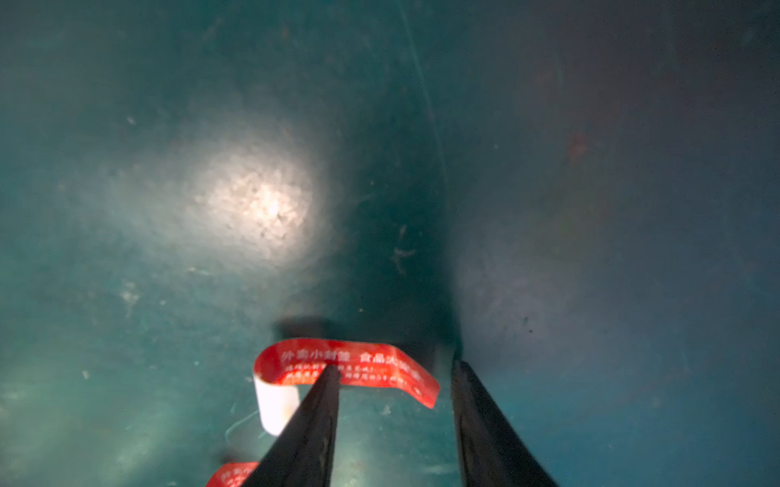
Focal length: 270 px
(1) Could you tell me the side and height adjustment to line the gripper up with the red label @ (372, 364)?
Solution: Jog 0.6 cm left and 1.1 cm up.
